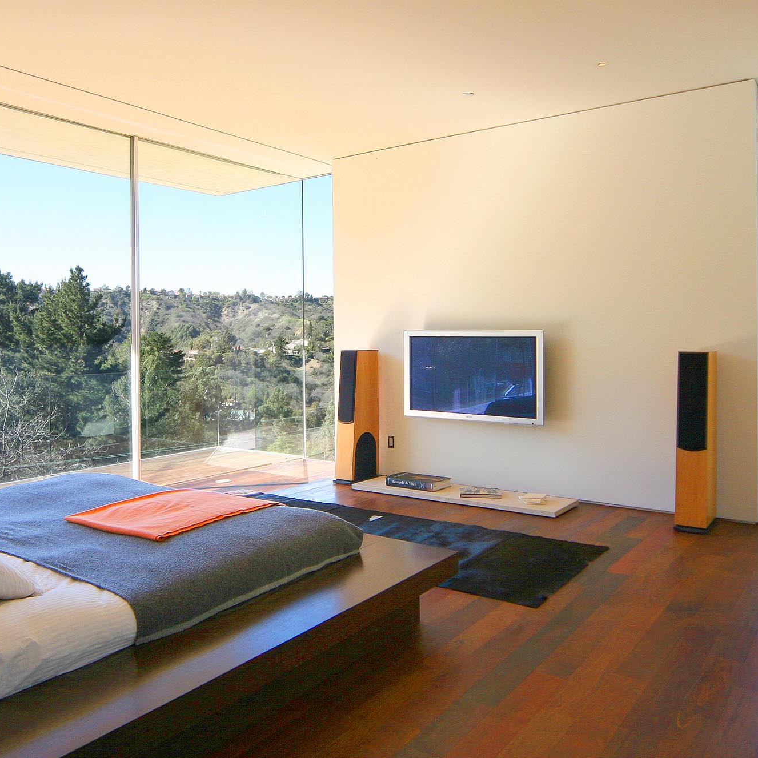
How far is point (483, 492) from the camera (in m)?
5.160
